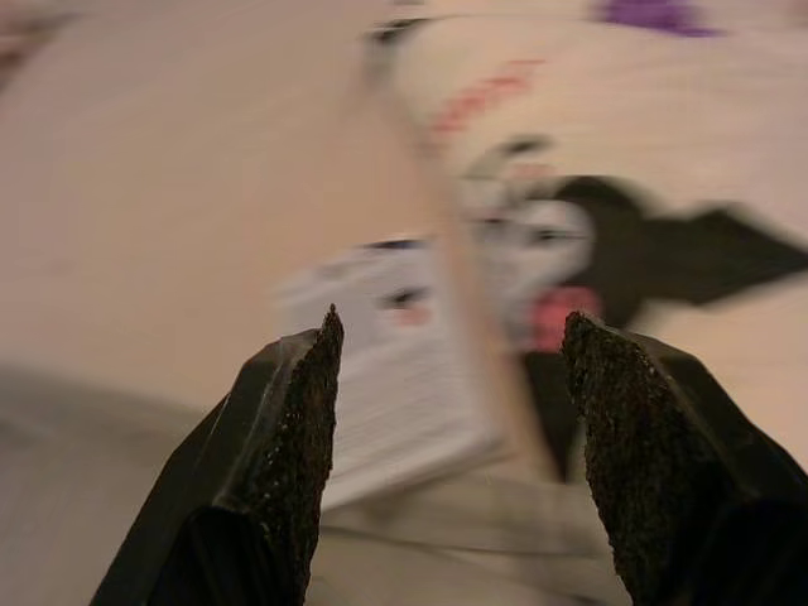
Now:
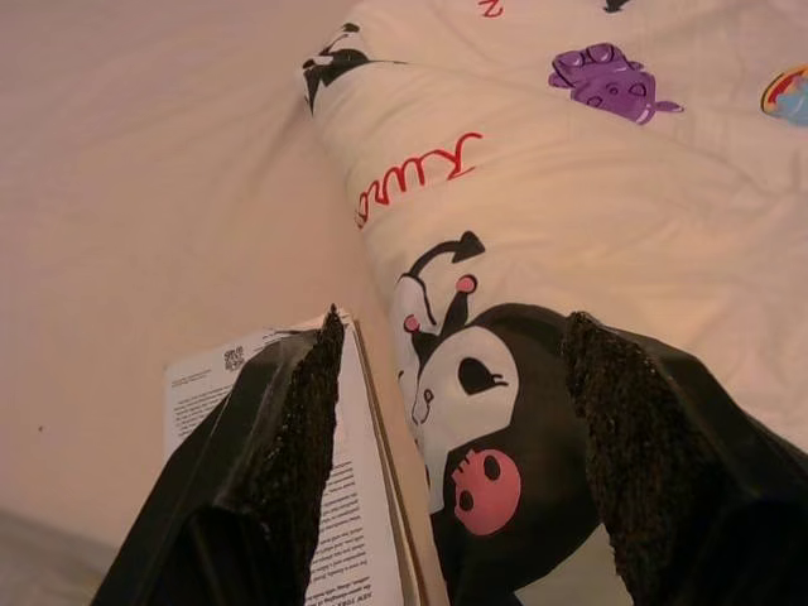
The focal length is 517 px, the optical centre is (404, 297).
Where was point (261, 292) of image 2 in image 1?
[350, 221]
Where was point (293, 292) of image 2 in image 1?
[378, 218]
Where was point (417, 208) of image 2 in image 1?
[486, 126]
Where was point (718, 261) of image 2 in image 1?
[761, 122]
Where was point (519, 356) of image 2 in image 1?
[587, 210]
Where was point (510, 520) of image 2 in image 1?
hidden
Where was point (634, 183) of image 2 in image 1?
[681, 77]
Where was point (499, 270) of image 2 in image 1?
[564, 155]
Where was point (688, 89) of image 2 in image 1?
[732, 15]
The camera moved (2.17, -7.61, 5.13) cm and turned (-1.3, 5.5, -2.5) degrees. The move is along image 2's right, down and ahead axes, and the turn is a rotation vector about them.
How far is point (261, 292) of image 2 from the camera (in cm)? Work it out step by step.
Match in image 1: (350, 221)
Lens distortion: small
Corrected for the turn = (350, 221) rotated by (1.3, -5.5, 2.5) degrees = (303, 204)
Disparity in y = 204 - 292 = -88 px
Pixels from centre = 204 - 297 = -93 px
Depth = (focal length × move down - pixels from centre × move ahead) / disparity = (517 × (-7.61) - (-93) × 5.13) / (-88) = (-3934.37 - (-477.09)) / (-88) = -3457.28 / (-88) = 39.3 cm
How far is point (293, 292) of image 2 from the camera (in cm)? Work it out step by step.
Match in image 1: (378, 218)
Lens distortion: small
Corrected for the turn = (378, 218) rotated by (1.3, -5.5, 2.5) degrees = (331, 203)
Disparity in y = 203 - 292 = -89 px
Pixels from centre = 203 - 297 = -94 px
Depth = (focal length × move down - pixels from centre × move ahead) / disparity = (517 × (-7.61) - (-94) × 5.13) / (-89) = (-3934.37 - (-482.22)) / (-89) = -3452.15 / (-89) = 38.8 cm
